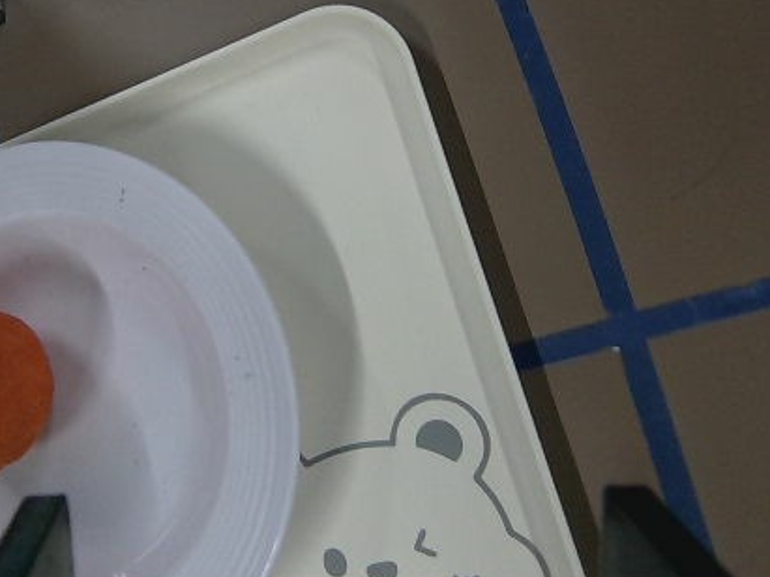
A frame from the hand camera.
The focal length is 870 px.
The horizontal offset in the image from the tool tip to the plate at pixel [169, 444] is five centimetres left.
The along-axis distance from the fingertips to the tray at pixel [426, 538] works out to fifteen centimetres.
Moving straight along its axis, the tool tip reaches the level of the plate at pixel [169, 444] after nineteen centimetres.
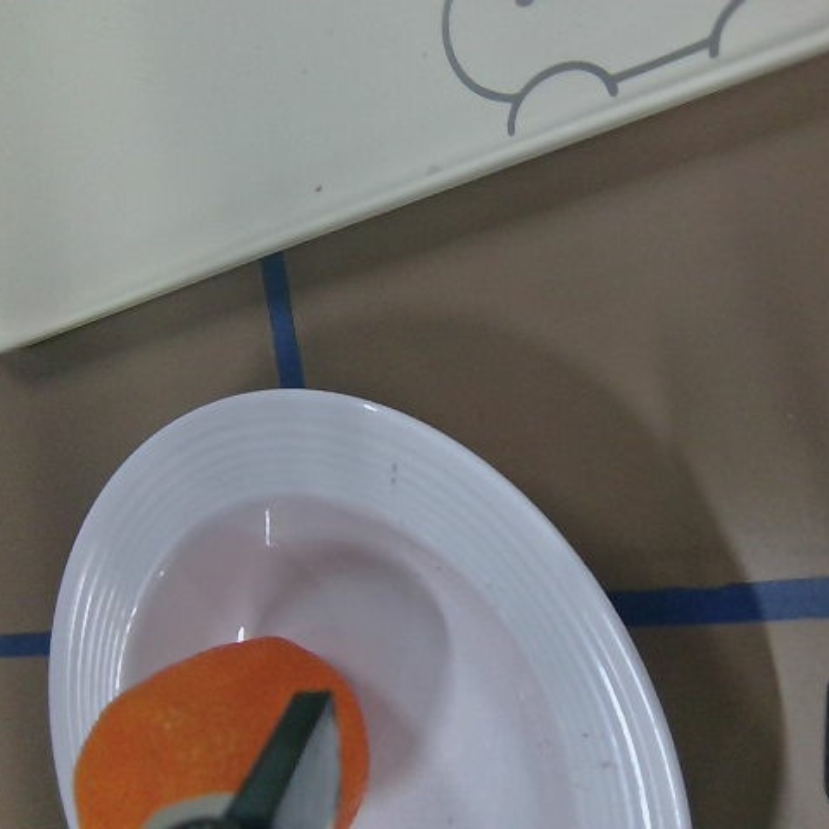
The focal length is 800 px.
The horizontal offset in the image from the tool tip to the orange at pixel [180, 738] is ten centimetres left.
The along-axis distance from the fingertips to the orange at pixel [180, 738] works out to four centimetres.
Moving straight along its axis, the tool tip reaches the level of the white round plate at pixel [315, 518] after seven centimetres.
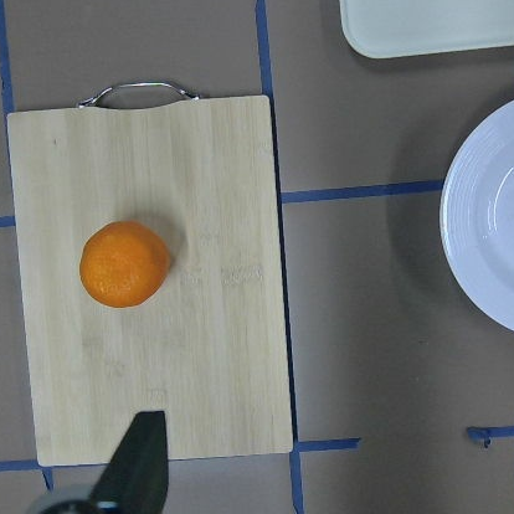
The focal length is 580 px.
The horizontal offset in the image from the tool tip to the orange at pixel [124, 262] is fifteen centimetres left.
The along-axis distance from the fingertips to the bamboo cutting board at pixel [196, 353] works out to thirty-seven centimetres.
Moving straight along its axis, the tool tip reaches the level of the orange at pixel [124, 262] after thirty centimetres.
